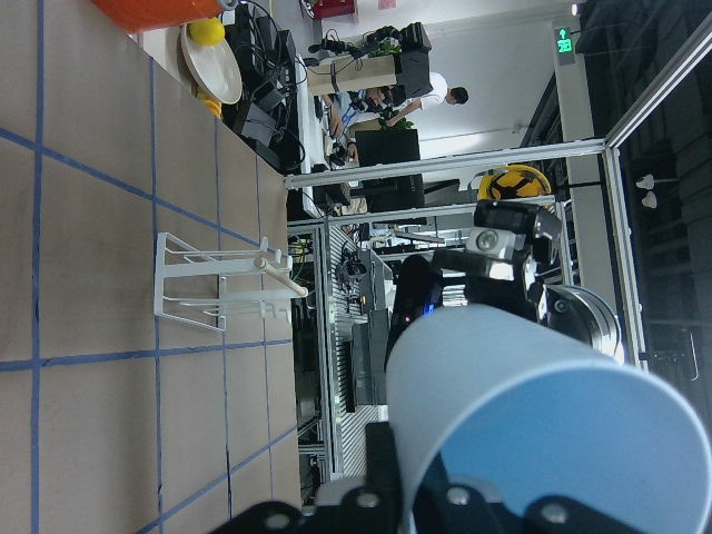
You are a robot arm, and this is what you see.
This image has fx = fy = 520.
depth check: the spot at (96, 320) vs the spot at (520, 409), which is farther the spot at (96, 320)
Any idea how far the spot at (160, 142) is from the spot at (520, 409) (cm)? 80.4 cm
At what distance from the camera does the spot at (160, 142) appear (cm)? 84.3 cm
